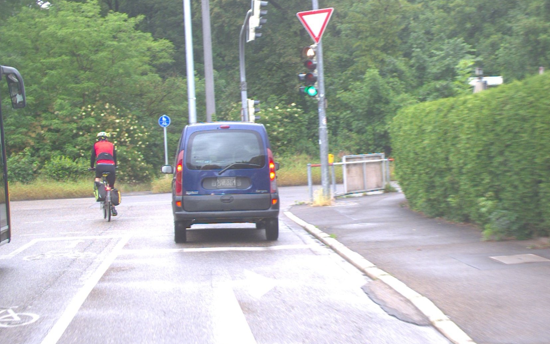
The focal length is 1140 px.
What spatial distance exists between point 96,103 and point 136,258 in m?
32.2

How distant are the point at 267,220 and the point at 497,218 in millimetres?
3433

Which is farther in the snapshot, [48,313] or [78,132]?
[78,132]

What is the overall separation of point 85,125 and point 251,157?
29.5 meters

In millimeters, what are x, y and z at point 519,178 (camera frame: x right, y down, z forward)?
(3071, 81, 14298)

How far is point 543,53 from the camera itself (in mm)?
47902

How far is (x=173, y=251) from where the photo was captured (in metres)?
16.4

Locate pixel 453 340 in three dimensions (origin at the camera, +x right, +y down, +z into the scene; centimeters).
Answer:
(137, 129, 876)

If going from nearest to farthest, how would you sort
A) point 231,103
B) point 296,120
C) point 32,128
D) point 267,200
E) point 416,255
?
point 416,255
point 267,200
point 32,128
point 296,120
point 231,103

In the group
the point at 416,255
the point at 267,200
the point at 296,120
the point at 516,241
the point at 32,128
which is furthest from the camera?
the point at 296,120

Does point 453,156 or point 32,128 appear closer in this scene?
point 453,156

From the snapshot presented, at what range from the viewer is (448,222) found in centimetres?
1892

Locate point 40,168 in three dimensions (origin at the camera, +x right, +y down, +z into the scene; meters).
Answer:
(-8.47, -0.12, 41.32)

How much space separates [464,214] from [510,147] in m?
3.77

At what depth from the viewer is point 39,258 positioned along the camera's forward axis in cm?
1552

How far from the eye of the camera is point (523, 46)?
50.5 meters

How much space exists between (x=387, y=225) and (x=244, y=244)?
3.09 metres

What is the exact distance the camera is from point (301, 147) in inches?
1963

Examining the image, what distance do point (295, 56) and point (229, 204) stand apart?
34.8 meters

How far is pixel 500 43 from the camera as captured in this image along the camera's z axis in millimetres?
53527

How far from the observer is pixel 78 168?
41680mm

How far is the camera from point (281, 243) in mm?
17290

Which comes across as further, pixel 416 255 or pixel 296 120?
pixel 296 120
